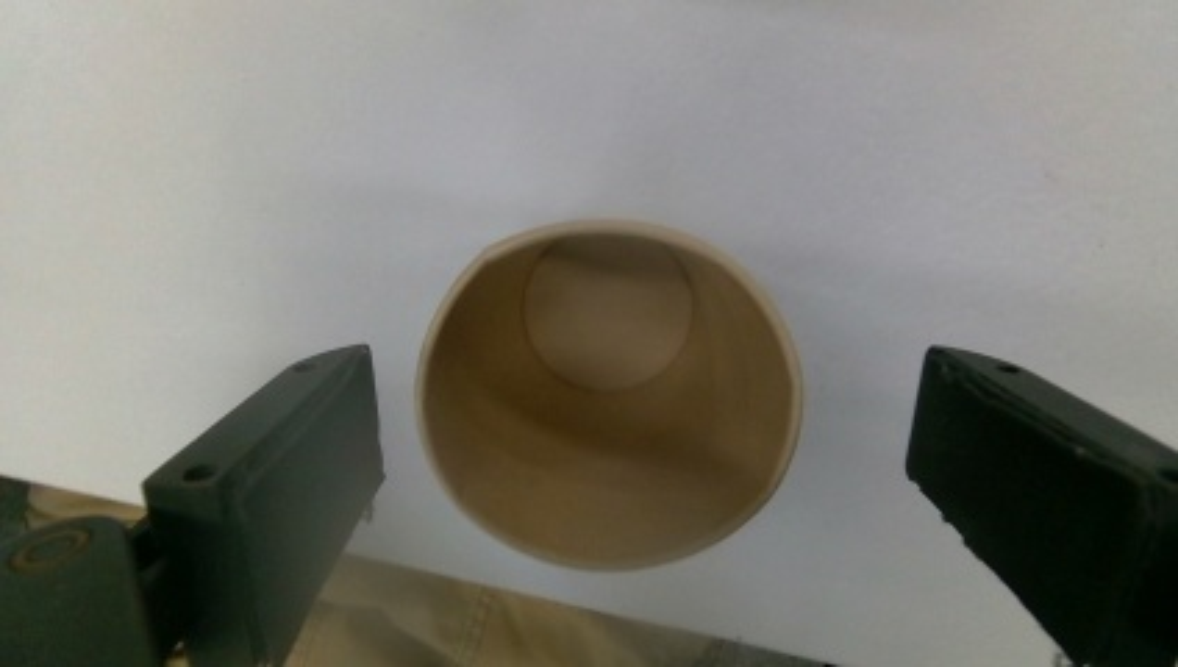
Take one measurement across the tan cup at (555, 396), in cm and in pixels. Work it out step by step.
Actual size ≈ 7.2 cm
Opposite edges: (420, 396), (801, 396)
Apparent size = 801 - 420 = 381 px
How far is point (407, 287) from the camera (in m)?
0.192
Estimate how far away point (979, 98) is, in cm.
17.1
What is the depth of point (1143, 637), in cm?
6.2
